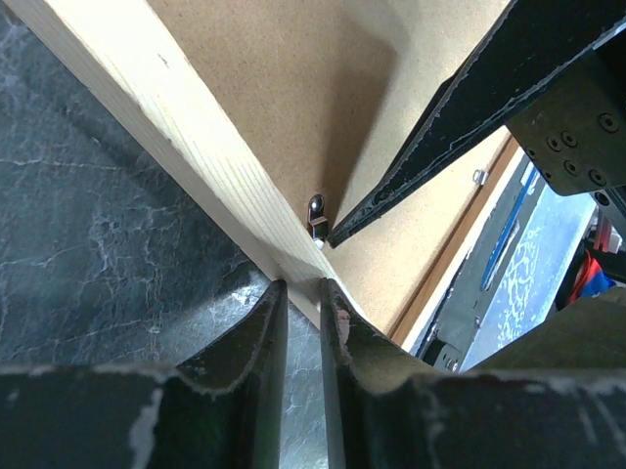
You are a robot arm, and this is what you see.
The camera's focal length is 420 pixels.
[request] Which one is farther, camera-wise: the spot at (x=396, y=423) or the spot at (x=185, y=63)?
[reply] the spot at (x=185, y=63)
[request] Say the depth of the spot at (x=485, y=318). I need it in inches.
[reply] 16.2 inches
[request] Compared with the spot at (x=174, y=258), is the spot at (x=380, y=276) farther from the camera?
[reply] yes
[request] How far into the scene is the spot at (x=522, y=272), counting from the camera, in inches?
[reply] 18.8 inches
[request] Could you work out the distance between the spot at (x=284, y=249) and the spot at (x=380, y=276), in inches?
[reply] 3.3 inches
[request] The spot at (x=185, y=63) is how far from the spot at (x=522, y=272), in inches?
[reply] 18.9 inches
